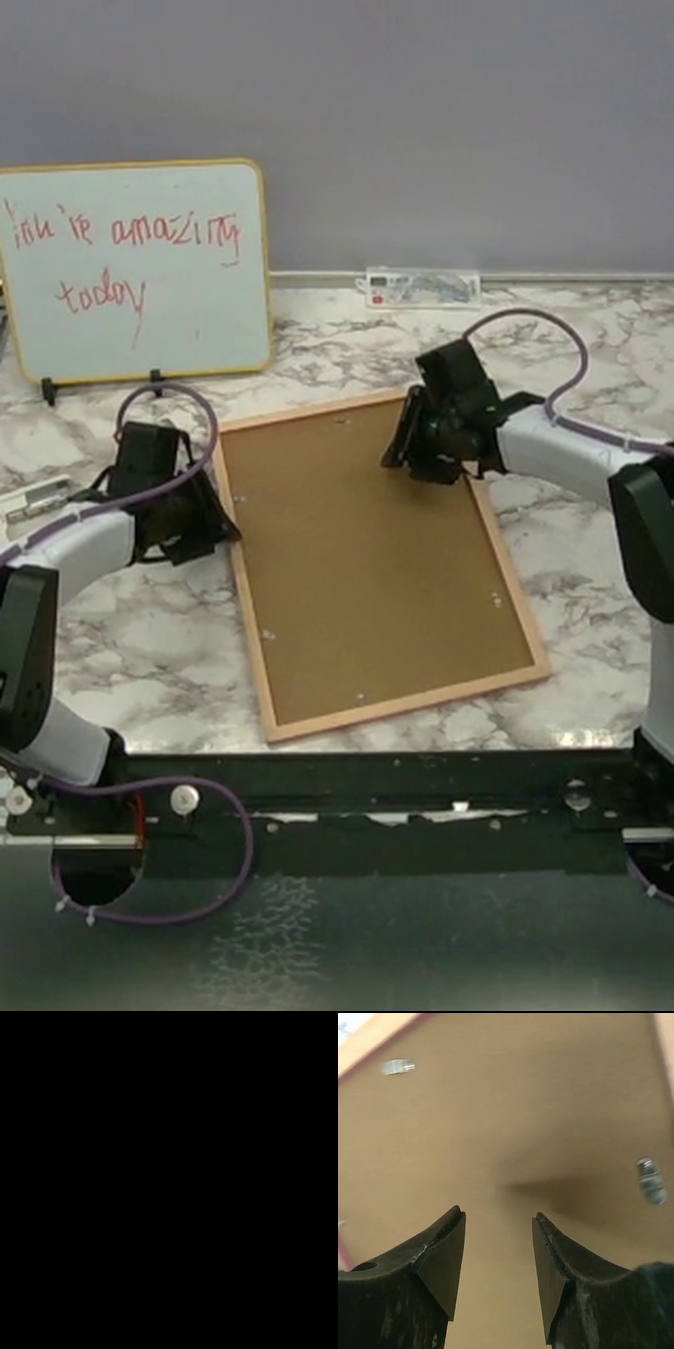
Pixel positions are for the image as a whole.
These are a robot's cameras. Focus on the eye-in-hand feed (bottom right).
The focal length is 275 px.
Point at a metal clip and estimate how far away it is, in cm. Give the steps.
Position in the image: (652, 1182)
Edges: (642, 1159), (660, 1204)
Size in the image = √((660 - 642)² + (1204 - 1159)²) = 48 px
Physical size ≈ 2.6 cm
Depth = focal length · physical size / size in the image = 275 · 2.6 / 48 = 14.9 cm
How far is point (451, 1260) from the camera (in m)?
0.128
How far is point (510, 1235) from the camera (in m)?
0.190
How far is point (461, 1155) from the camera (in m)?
0.184
